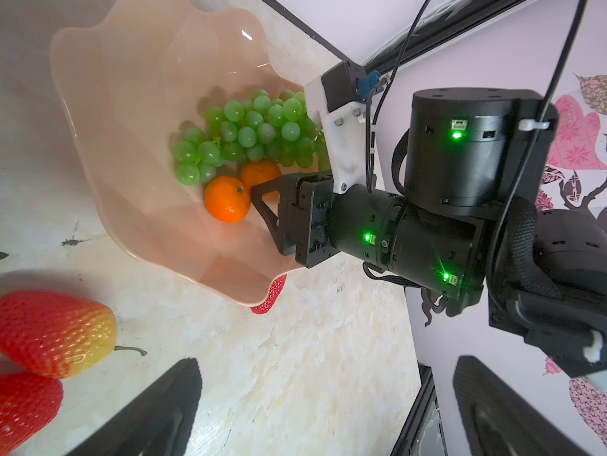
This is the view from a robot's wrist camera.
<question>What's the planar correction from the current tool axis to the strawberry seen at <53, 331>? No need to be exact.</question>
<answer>Go 15 cm to the left and 3 cm down.</answer>
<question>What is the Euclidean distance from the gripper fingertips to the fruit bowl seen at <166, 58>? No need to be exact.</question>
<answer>I'd put it at 26 cm.</answer>
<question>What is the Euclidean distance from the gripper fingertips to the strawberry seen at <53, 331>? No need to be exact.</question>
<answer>I'd put it at 16 cm.</answer>
